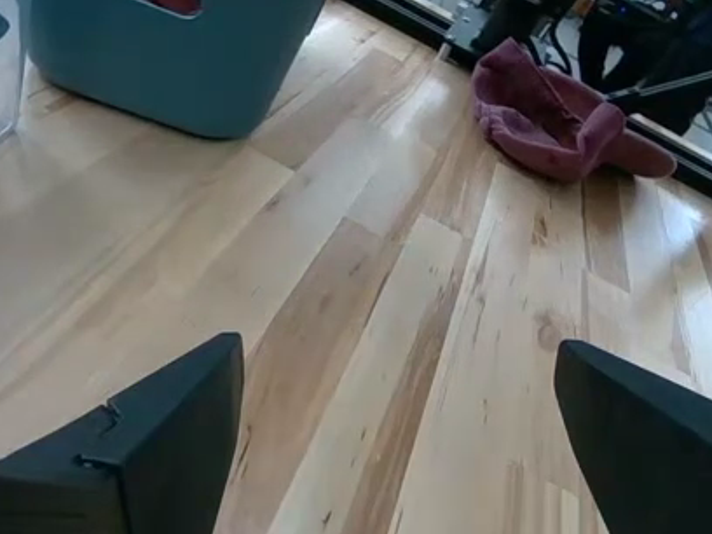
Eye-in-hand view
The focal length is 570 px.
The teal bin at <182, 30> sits 0.323 meters from the camera.
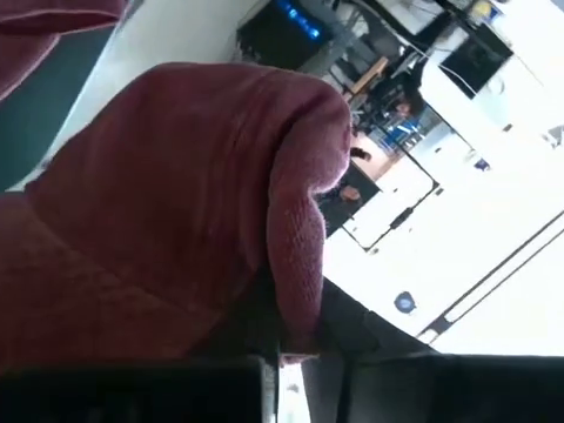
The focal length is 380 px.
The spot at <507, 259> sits 2.543 meters from the camera.
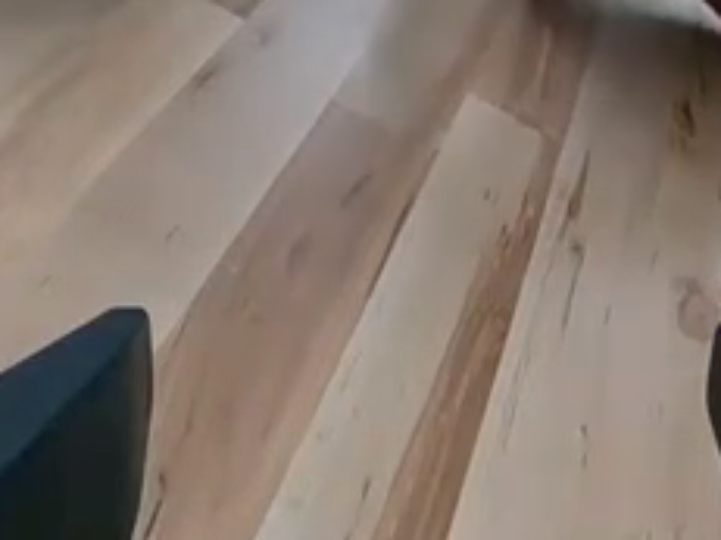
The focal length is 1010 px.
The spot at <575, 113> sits 0.432 meters from the camera.
